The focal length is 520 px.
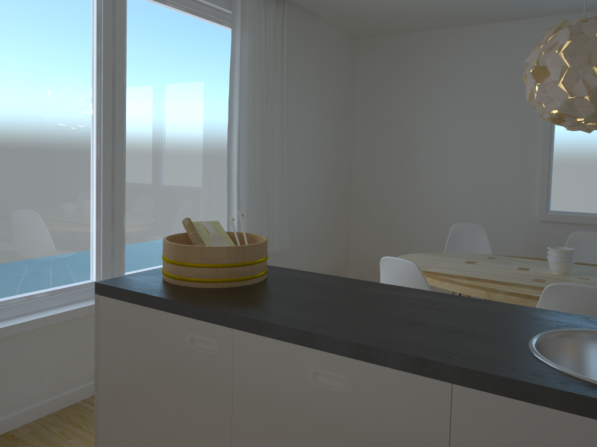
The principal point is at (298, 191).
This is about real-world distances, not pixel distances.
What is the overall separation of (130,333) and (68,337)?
141 cm

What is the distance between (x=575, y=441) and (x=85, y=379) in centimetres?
267

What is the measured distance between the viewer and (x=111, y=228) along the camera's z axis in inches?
121

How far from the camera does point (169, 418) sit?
1.57m

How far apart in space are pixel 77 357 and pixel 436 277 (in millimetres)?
2080

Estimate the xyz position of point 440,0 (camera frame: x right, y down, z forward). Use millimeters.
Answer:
(1152, -1545, 4187)

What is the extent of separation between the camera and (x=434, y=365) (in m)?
1.12

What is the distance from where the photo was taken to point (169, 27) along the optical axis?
343cm

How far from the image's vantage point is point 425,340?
49.1 inches

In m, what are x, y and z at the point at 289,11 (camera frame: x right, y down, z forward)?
(-0.08, -1.55, 4.45)

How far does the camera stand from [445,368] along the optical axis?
1.11 metres

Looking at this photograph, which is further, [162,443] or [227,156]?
[227,156]

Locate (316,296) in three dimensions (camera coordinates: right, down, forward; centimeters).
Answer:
(6, 33, 162)

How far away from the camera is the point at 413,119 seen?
5243 millimetres

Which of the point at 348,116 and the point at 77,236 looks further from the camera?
the point at 348,116

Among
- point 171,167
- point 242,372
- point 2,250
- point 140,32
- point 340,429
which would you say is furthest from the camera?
point 171,167

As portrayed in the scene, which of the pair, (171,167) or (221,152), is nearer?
(171,167)

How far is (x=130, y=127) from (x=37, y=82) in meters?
0.63

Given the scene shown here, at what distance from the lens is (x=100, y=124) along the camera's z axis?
3.00 meters

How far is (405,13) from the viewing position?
4.55m

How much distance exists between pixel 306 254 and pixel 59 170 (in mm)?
2616

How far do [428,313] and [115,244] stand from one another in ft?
7.24

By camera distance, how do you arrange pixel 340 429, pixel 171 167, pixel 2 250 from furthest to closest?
pixel 171 167, pixel 2 250, pixel 340 429
